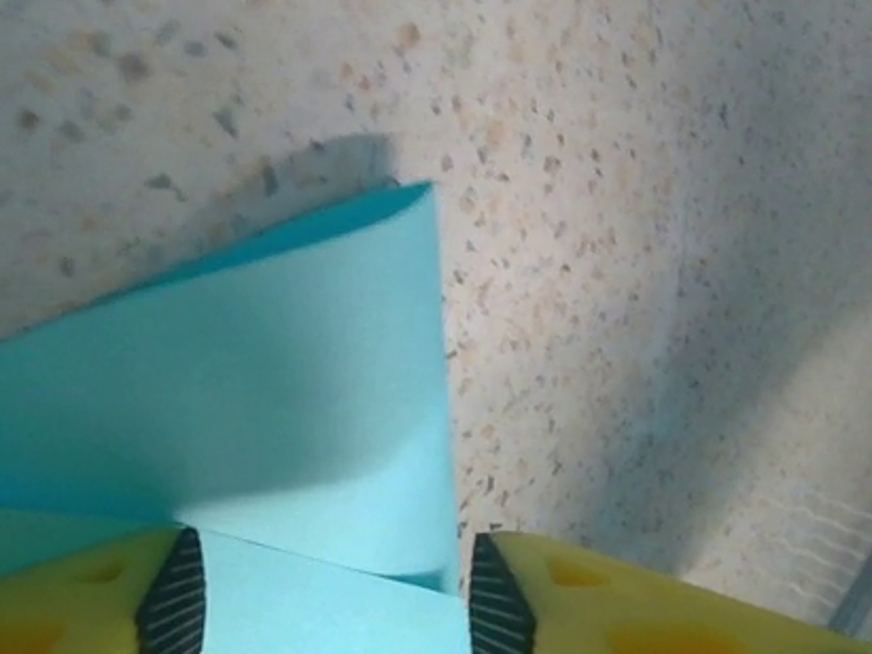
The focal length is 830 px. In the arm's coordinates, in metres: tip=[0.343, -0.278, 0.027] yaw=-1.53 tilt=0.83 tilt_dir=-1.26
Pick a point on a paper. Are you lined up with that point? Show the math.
Paper: pixel (255, 396)
Going straight down, the gripper lands at: (258, 523)
Error right in the picture ≈ 0.000 m
Error up in the picture ≈ 0.017 m
Picture right, in the arm's axes = (cos(yaw), sin(yaw)) = (cos(-1.53), sin(-1.53)) = (0.041, -0.999)
Picture up, in the arm's axes = (-sin(yaw), cos(yaw)) = (0.999, 0.041)
Move = error right × picture right + error up × picture up = 0.000 × (0.041, -0.999) + 0.017 × (0.999, 0.041) = (0.017, 0.001) m
Goal = tip + move = (0.343, -0.278) + (0.017, 0.001) = (0.360, -0.277) m
Length of the move = √(0.017² + 0.001²) = 0.017 m
Lined up (within 0.02 m)? 0.017 < 0.02, so yes
